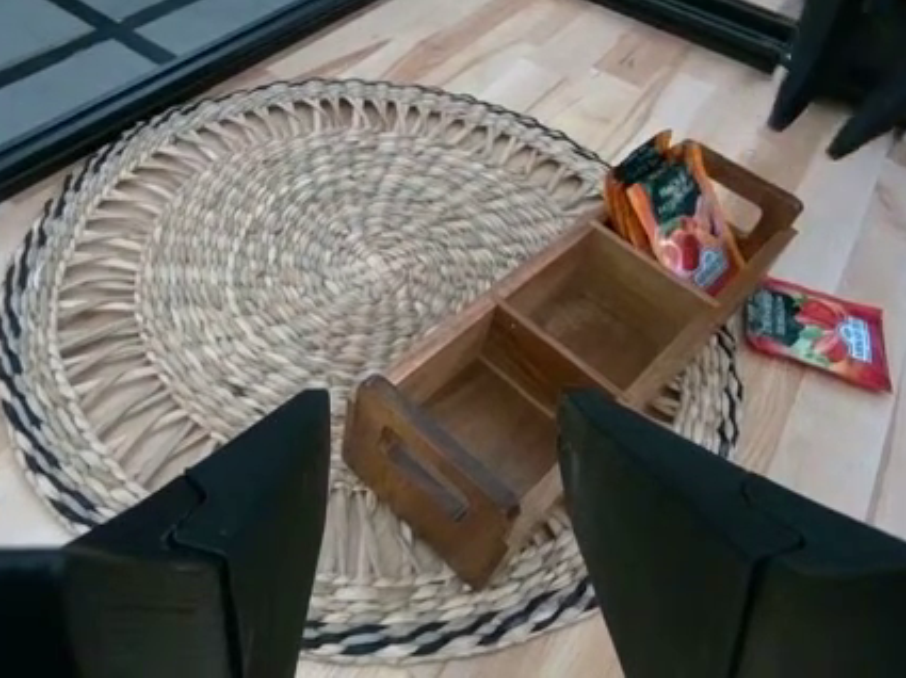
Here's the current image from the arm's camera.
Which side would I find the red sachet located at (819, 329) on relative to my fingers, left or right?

right

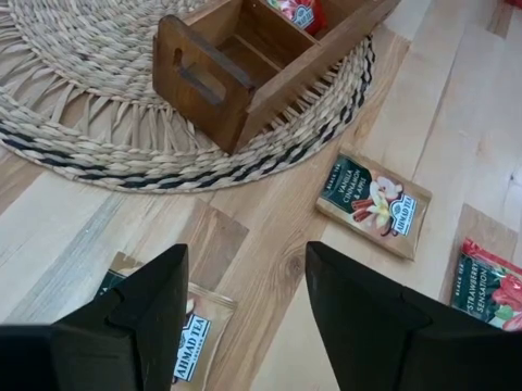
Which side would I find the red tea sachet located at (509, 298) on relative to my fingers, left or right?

right

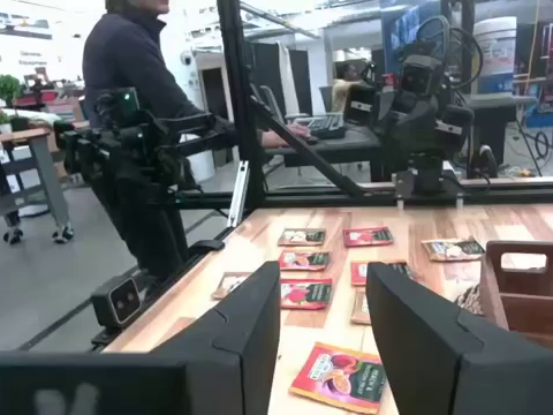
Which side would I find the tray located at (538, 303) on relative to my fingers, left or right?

right

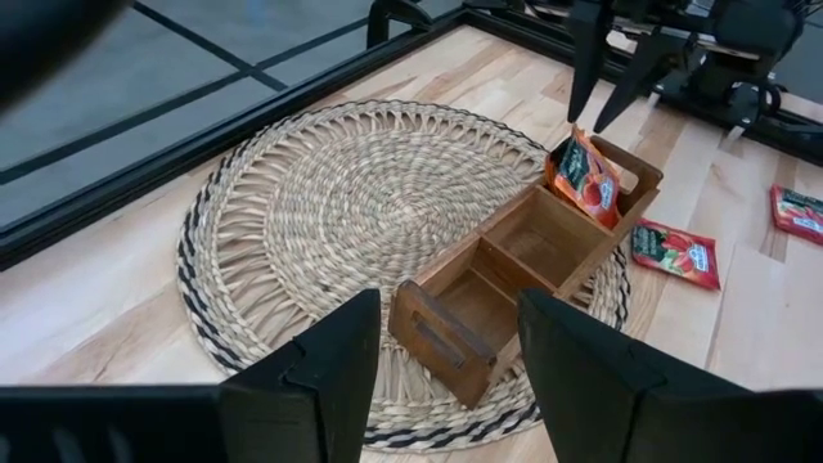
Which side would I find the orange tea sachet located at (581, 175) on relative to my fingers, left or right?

right

